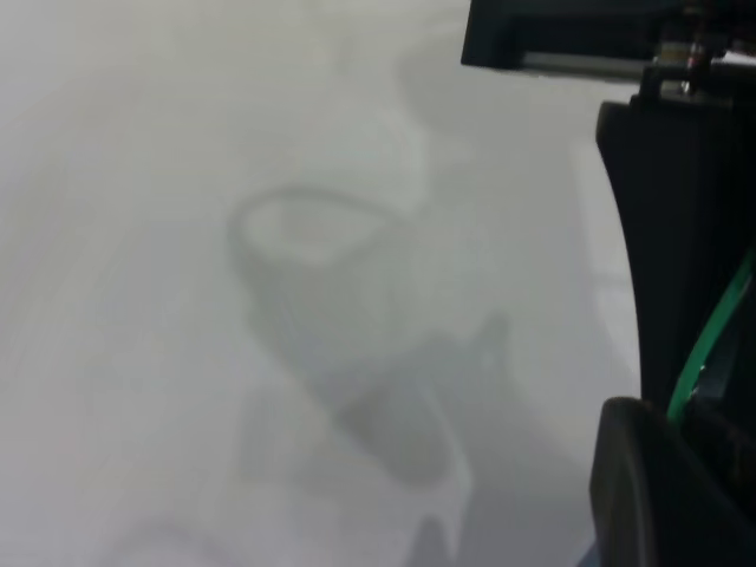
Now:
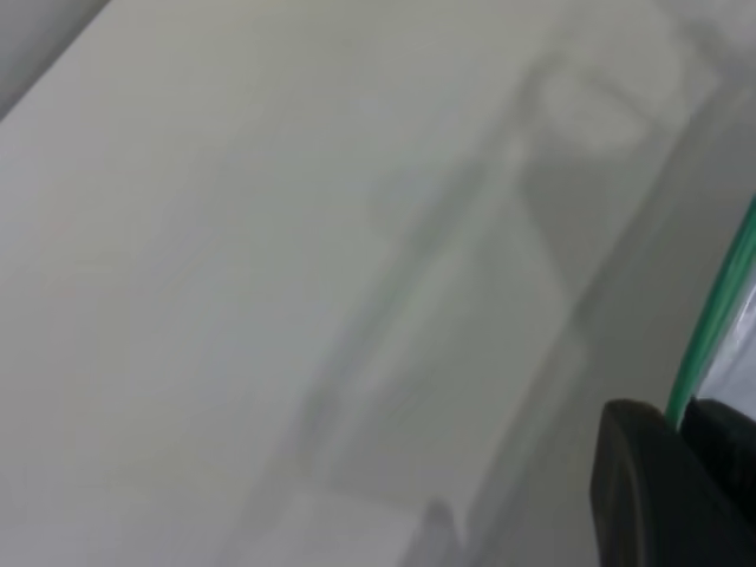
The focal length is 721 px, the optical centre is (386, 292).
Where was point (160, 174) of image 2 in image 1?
out of view
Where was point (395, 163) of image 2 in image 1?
out of view
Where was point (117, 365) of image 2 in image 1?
out of view
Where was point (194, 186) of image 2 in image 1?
out of view
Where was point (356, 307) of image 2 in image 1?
out of view
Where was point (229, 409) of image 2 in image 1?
out of view
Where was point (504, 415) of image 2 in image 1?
out of view
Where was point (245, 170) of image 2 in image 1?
out of view
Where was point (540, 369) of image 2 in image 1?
out of view
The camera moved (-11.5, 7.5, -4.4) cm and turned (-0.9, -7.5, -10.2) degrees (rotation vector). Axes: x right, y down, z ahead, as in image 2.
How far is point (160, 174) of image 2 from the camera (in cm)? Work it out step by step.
Match in image 1: out of view, so can't triangulate
Depth by eye ≈ 25.0 cm
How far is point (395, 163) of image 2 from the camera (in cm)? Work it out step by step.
Match in image 1: out of view, so can't triangulate
Depth by eye ≈ 25.3 cm
